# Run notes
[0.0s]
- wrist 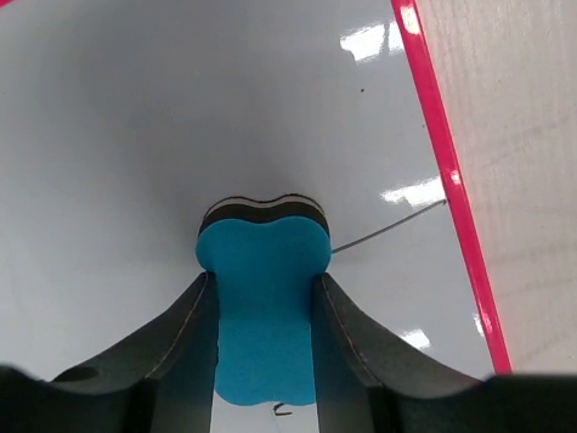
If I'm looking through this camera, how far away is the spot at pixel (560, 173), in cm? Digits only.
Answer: 15.5
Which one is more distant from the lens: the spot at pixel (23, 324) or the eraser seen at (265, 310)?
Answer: spot at pixel (23, 324)
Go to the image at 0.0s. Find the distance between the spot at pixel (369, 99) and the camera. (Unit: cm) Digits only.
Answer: 14.5
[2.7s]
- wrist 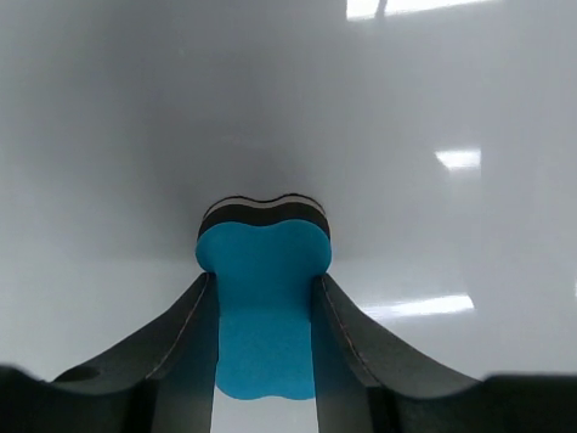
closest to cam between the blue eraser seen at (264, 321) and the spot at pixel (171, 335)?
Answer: spot at pixel (171, 335)
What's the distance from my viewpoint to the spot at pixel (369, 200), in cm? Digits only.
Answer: 17.0
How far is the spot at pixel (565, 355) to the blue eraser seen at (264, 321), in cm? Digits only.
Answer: 13.7
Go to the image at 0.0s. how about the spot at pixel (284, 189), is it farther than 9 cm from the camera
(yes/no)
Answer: yes
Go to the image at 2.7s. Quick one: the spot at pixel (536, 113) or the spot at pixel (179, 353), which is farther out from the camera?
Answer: spot at pixel (536, 113)
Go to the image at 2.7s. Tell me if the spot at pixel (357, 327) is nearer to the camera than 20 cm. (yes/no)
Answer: yes
